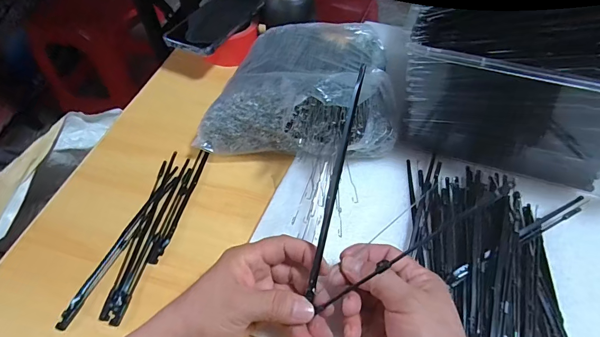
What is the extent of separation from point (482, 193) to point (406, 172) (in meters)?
0.079

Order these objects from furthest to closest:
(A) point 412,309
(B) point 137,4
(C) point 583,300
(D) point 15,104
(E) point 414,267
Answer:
(D) point 15,104 → (B) point 137,4 → (C) point 583,300 → (E) point 414,267 → (A) point 412,309

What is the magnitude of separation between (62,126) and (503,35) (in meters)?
0.654

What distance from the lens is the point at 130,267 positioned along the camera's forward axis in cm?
34.6

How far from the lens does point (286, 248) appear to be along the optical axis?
0.272 m

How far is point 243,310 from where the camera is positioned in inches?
9.96

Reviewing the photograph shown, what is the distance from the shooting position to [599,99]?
29.1 centimetres

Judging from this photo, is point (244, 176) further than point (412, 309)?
Yes

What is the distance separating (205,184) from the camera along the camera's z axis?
1.349 feet

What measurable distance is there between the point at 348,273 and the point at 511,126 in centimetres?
26.6

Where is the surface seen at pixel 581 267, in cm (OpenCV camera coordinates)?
(26.3, 9.2, 33.3)

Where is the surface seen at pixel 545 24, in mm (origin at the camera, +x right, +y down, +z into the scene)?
(215, -126, 311)

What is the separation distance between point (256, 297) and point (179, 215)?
16.8 centimetres

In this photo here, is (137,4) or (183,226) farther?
(137,4)

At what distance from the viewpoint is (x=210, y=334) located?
0.818 ft

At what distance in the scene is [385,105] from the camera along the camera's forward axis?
0.411 m

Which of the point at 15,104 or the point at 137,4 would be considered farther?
the point at 15,104

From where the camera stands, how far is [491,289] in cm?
29.0

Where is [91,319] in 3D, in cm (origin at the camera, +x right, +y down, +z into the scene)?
(-18.6, 13.5, 31.7)

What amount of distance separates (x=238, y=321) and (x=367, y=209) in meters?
0.178

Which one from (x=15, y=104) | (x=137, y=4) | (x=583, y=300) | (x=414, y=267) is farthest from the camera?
(x=15, y=104)

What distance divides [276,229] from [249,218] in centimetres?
3.8

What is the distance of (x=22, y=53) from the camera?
4.901ft
